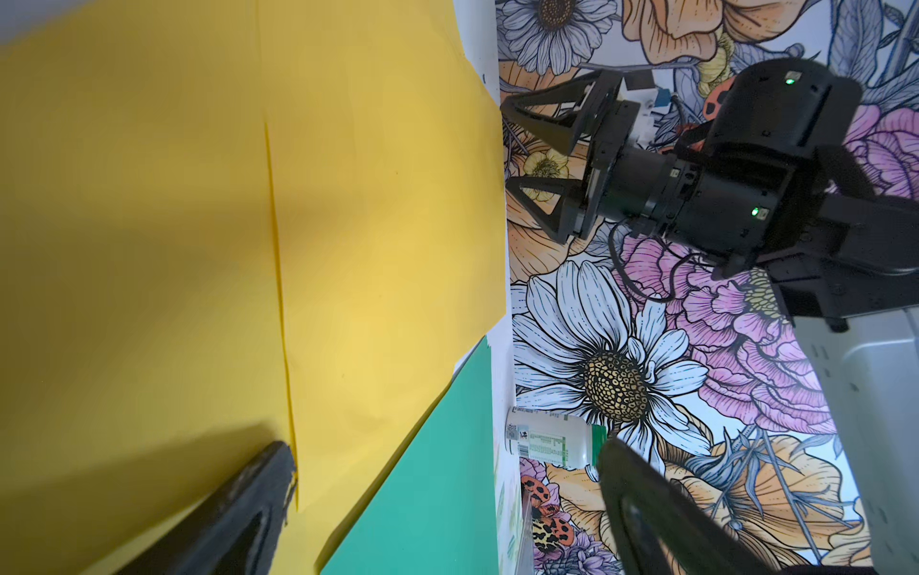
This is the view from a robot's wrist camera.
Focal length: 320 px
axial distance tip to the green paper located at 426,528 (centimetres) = 4.1
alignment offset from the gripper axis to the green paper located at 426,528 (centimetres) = left 1.3, then down 11.3
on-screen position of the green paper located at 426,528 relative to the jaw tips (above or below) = below
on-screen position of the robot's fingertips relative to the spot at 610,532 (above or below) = above
